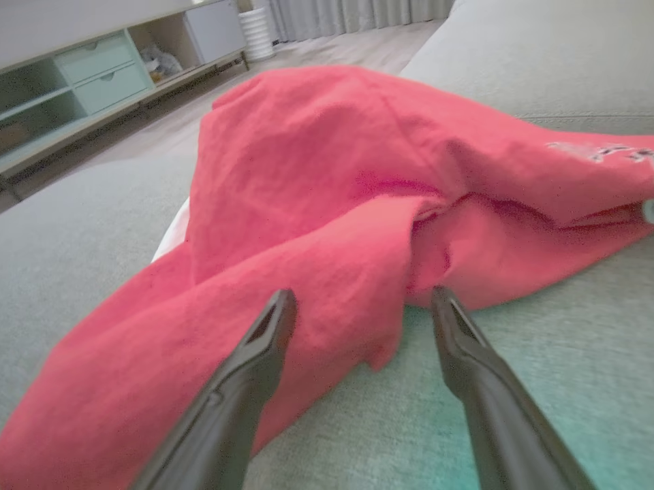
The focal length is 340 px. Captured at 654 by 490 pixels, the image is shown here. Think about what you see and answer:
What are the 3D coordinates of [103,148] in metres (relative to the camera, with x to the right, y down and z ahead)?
(-1.228, -0.528, 1.985)

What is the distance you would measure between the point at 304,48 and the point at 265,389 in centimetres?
349.8

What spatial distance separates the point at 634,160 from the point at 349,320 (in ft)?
0.401

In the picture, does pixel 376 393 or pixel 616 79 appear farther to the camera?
pixel 616 79

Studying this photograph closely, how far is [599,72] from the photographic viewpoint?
377 mm

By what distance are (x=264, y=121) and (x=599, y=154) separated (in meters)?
0.131

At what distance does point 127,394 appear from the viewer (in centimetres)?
10.2

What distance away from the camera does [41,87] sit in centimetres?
180.0

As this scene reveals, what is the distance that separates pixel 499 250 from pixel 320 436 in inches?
3.76

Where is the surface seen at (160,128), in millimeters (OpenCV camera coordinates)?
(-938, -652, 2030)

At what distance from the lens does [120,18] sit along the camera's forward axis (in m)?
2.253

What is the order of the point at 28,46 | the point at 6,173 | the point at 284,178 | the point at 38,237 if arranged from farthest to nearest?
1. the point at 28,46
2. the point at 6,173
3. the point at 38,237
4. the point at 284,178

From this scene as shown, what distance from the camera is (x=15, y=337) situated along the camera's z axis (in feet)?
0.655

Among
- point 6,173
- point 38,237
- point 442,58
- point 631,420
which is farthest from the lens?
point 6,173

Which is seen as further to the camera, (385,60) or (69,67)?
(385,60)

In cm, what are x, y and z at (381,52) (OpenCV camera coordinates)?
(36.9, -130.2, 234.6)

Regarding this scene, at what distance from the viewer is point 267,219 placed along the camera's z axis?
0.464 ft

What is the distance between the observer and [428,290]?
4.79 inches

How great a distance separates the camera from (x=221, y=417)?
6.6cm

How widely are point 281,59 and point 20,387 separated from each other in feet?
10.463

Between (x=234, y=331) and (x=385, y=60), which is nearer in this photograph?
(x=234, y=331)

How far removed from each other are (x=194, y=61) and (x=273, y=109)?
8.965 feet

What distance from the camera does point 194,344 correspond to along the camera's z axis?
10.6 cm
